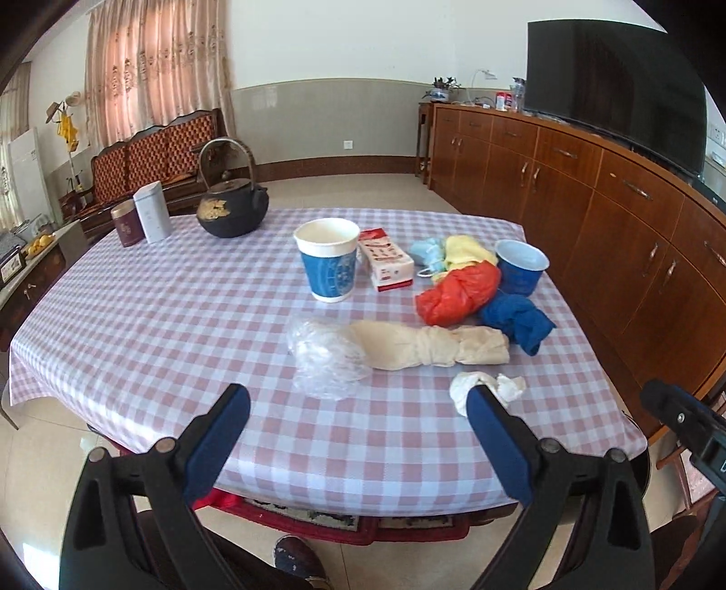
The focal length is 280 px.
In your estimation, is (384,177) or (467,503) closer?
(467,503)

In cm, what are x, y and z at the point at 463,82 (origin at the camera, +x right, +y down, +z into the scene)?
(96.3, -200.7, 170.3)

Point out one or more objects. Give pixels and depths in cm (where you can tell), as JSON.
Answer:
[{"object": "worn brown shoe", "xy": [297, 556]}, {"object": "crumpled white tissue", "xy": [511, 388], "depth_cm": 19.4}, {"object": "pink checked table", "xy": [136, 318], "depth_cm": 31.3}, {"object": "clear plastic wad", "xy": [325, 356]}]

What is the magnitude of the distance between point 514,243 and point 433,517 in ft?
1.667

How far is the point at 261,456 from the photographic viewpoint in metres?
0.190

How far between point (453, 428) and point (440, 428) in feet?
0.038

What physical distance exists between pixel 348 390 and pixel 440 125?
2186mm

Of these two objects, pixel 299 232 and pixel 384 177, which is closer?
pixel 299 232

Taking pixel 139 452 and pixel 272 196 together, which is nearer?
pixel 139 452

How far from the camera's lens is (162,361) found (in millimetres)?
258

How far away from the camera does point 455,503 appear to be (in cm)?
17.6

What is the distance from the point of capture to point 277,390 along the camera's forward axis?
0.792ft

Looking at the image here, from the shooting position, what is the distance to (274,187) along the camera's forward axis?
2.264 meters

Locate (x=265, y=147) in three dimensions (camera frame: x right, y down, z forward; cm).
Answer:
(-83.8, -152.1, 220.0)

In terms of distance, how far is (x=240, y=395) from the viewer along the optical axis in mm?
99

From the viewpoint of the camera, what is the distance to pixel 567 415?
19.9 cm

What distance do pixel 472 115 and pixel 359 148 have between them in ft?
4.249

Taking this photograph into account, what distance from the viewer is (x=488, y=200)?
4.567 feet
